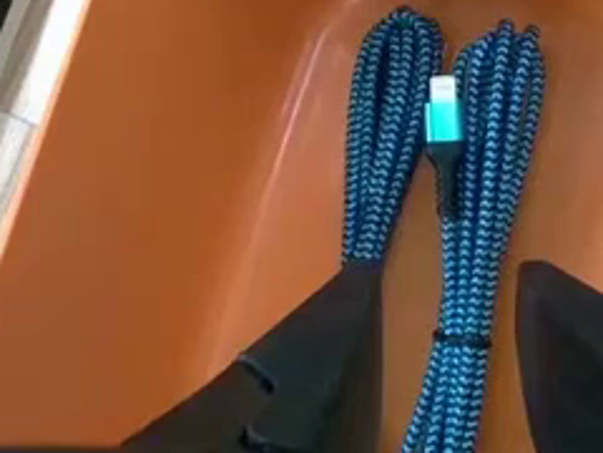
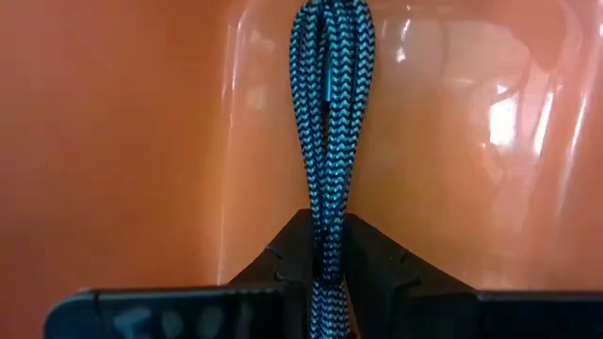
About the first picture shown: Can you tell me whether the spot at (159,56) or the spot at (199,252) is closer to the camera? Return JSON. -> {"estimate": "spot at (159,56)"}
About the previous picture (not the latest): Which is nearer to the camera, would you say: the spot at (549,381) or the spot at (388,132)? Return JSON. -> {"estimate": "spot at (549,381)"}
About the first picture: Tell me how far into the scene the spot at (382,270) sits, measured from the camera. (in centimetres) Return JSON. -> {"estimate_cm": 22.6}
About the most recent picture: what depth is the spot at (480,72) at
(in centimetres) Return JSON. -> {"estimate_cm": 8.8}
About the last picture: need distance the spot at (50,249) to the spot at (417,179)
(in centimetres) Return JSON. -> {"estimate_cm": 10.5}
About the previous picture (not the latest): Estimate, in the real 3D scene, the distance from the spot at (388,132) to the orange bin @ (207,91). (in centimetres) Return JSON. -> {"estimate_cm": 5.2}
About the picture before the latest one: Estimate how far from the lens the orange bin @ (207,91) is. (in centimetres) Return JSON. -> {"estimate_cm": 22.9}
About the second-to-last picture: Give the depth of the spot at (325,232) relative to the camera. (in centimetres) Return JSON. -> {"estimate_cm": 24.3}
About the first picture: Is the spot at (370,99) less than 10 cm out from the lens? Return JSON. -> {"estimate": false}
